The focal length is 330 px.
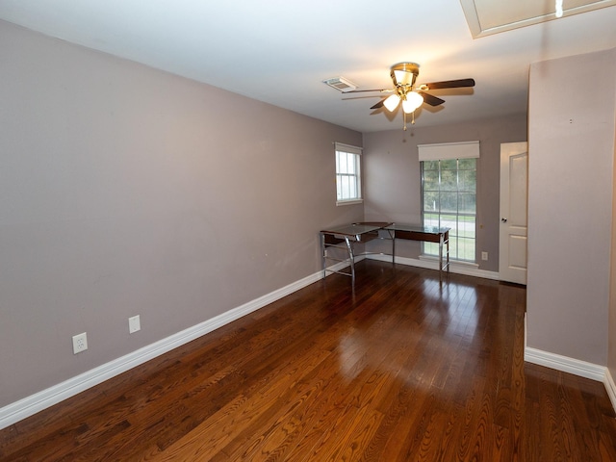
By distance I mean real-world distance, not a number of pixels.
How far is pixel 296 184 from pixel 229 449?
120 inches

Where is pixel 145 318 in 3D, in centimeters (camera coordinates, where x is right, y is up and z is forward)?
(-133, -71, 269)

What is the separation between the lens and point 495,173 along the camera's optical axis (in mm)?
4574

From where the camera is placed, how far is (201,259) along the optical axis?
3.09 metres

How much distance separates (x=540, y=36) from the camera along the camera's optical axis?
2.06 metres

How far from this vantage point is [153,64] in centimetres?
254

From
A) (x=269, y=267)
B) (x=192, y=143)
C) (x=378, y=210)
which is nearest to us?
(x=192, y=143)

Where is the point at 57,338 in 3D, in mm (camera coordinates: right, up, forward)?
(-1677, -718, 2189)

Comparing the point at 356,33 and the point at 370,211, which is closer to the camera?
the point at 356,33

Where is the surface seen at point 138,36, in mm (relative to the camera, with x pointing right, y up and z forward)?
(-1072, 1230, 2064)

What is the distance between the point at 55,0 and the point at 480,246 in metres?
5.15

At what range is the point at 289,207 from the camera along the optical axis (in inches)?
163

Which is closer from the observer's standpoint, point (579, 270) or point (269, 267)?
point (579, 270)

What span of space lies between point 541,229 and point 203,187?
2.83 metres

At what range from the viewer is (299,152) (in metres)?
4.27

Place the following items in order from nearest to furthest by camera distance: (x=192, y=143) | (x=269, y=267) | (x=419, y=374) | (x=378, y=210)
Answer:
(x=419, y=374), (x=192, y=143), (x=269, y=267), (x=378, y=210)

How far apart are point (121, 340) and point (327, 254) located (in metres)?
3.02

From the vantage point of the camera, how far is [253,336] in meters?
3.11

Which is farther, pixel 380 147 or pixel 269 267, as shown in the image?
pixel 380 147

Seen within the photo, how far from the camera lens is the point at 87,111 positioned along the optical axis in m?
2.27

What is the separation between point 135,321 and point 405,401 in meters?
2.11

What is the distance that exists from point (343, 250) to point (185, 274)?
9.47ft

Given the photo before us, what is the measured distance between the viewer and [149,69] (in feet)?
8.50
